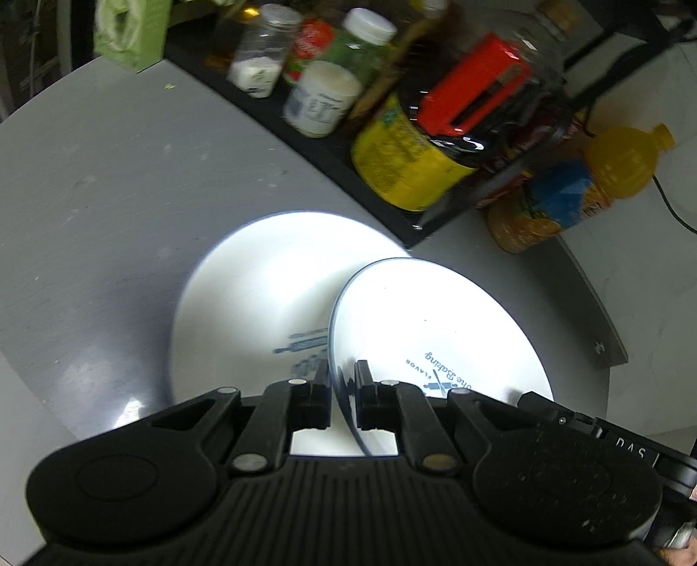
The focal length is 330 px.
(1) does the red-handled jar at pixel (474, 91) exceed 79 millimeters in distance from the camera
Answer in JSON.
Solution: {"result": true}
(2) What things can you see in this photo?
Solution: Two white dishes, a black gripper, and a dark rack of jars and bottles on a grey surface, with an orange bottle beside it.
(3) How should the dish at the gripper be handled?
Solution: Hold it firmly by the rim and move it slowly so it doesn't slip or knock against anything.
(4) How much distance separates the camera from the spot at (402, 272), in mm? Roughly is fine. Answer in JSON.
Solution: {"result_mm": 194}
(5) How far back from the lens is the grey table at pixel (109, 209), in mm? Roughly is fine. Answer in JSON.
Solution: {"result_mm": 185}
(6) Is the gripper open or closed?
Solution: Closed on a dish's rim
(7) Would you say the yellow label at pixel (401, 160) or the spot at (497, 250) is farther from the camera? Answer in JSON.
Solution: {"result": "spot at (497, 250)"}
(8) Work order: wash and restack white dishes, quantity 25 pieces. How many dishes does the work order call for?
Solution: 25 pieces
